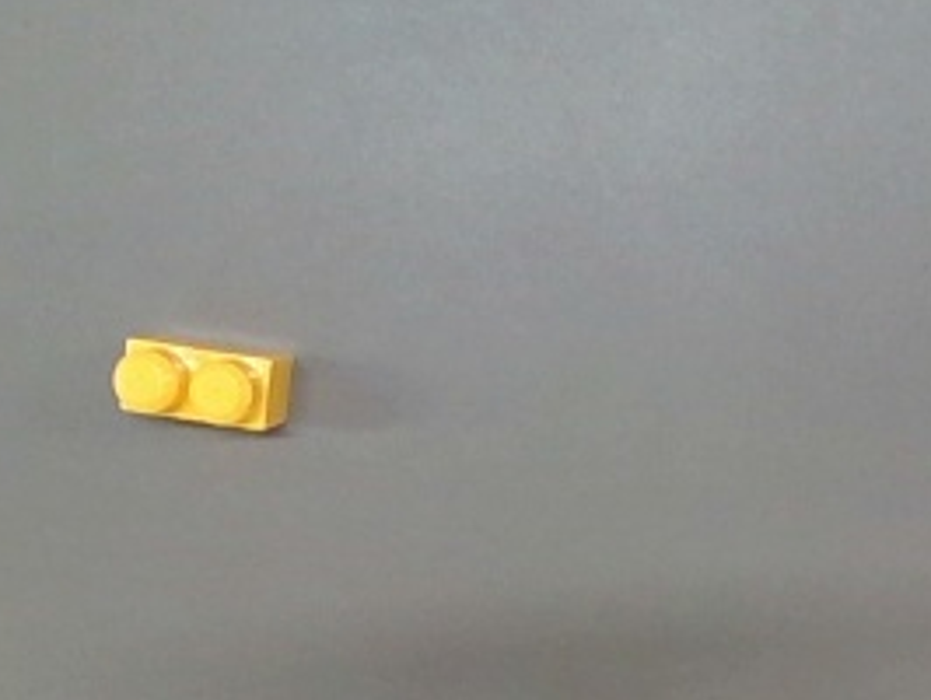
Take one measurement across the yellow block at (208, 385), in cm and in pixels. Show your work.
Actual size ~ 7.1 cm
Edges: (113, 373), (287, 395)
Size in the image = sqrt((287 - 113)**2 + (395 - 373)**2) = 175 px
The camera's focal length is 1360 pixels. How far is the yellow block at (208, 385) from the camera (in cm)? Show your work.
Depth = focal length * actual size / size in the image = 1360 * 7.1 / 175 = 55.2 cm
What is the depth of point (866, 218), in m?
0.598
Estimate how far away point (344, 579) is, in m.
0.623
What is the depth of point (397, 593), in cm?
62.4
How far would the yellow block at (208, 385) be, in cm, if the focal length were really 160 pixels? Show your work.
Depth = focal length * actual size / size in the image = 160 * 7.1 / 175 = 6.5 cm
